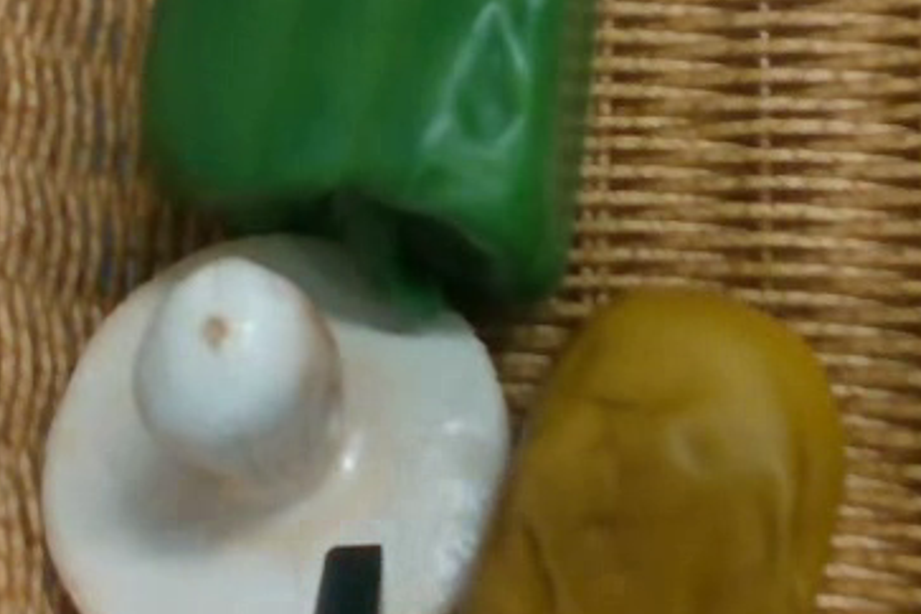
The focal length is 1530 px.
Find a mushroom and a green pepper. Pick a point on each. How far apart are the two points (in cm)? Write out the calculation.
Mushroom: pixel (254, 419), depth ≈ 20.0 cm
Green pepper: pixel (369, 57), depth ≈ 22.1 cm
Difference across the image ≈ 5.3 cm
Depth difference = 22.1 − 20.0 = 2.1 cm
Straight-line distance = √(difference across the image² + depth difference²) = √(5.3² + 2.1²) = 5.7 cm
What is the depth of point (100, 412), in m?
0.239
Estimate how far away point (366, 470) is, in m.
0.234
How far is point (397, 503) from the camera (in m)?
0.233
